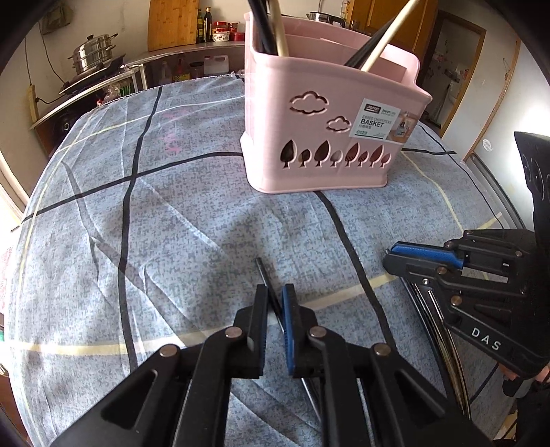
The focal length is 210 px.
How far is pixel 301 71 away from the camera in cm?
9.1

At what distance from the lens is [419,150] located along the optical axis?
25.7cm

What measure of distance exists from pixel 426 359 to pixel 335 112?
0.189m

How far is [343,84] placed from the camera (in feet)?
0.327

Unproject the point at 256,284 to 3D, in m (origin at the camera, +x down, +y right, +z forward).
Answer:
(0.029, -0.009, 0.127)

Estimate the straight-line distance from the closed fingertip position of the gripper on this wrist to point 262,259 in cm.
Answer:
2.2

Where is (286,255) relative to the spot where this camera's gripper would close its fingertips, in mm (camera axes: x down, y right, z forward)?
(-22, 10, 9)

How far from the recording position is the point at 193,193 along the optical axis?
0.529 ft

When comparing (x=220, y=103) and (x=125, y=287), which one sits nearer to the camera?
(x=125, y=287)

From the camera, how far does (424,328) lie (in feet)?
0.386

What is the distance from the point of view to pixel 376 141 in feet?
0.482

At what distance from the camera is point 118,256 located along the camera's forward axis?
4.89 inches

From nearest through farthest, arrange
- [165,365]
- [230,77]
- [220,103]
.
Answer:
1. [165,365]
2. [220,103]
3. [230,77]

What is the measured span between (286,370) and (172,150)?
0.217 m

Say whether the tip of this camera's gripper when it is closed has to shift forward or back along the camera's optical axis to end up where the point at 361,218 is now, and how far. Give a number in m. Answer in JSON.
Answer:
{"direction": "forward", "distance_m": 0.033}

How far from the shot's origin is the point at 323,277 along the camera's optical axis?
0.134 m

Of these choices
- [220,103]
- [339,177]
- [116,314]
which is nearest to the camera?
[116,314]

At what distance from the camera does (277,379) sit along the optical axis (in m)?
0.098

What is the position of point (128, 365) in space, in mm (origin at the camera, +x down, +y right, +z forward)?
(79, -87, 88)

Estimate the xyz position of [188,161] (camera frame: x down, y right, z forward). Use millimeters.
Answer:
(-72, -79, 182)

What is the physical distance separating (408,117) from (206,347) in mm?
201

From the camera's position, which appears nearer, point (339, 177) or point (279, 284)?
point (279, 284)

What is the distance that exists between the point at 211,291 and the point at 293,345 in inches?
2.58

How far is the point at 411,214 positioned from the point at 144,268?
0.768 ft

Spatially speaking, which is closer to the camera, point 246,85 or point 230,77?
point 246,85

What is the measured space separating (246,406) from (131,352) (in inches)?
2.95

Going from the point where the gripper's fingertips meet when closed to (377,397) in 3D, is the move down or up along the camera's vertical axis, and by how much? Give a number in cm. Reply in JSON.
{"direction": "down", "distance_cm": 1.7}
